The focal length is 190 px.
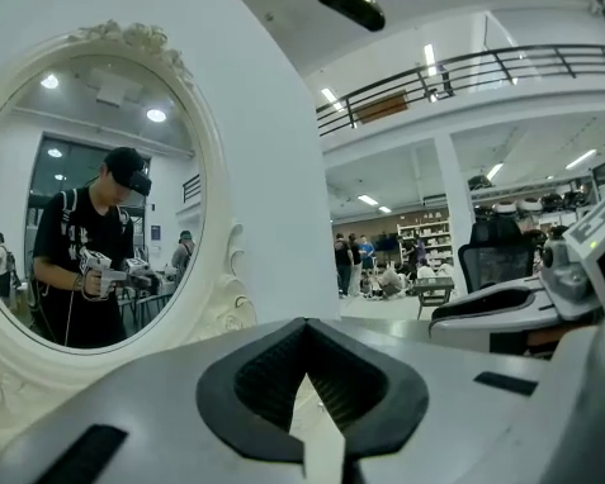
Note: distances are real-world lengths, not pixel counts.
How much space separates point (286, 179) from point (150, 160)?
0.420 m

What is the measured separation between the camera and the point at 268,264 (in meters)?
0.518

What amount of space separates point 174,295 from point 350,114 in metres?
3.322

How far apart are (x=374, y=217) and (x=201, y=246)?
5076 mm

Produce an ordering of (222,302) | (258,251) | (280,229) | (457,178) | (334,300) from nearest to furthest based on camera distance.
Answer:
(222,302) → (258,251) → (280,229) → (334,300) → (457,178)

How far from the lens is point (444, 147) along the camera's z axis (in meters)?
1.853

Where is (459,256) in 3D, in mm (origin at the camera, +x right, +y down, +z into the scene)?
(1050, 110, 1076)

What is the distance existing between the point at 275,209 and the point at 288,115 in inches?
17.66

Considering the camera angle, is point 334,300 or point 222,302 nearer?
point 222,302

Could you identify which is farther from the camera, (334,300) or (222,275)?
(334,300)

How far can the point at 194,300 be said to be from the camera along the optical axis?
32.3cm

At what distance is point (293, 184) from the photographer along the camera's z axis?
2.222ft

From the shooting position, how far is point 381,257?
474.0 centimetres

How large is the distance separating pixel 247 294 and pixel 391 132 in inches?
108.02

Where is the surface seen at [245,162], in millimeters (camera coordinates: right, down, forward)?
(-152, -211, 472)

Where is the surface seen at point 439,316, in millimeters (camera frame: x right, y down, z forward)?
(128, 71, 152)

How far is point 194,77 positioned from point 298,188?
0.487m

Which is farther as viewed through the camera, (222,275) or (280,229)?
(280,229)

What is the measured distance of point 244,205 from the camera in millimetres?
458

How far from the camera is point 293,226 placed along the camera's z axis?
25.45 inches

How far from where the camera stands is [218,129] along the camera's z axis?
0.396 m

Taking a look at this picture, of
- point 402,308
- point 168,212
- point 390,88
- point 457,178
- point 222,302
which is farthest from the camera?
point 402,308

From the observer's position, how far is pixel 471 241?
40.09 inches
